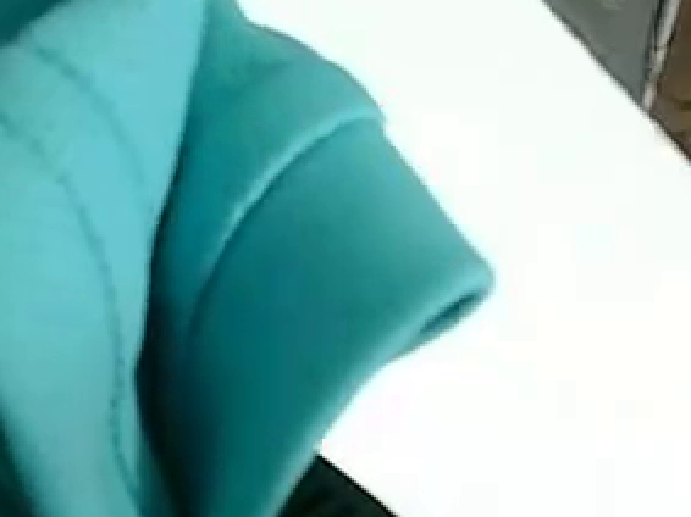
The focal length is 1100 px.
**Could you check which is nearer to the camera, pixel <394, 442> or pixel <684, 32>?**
pixel <394, 442>

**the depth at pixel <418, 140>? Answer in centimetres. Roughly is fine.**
32 cm

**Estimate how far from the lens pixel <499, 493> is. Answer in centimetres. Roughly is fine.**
34 cm

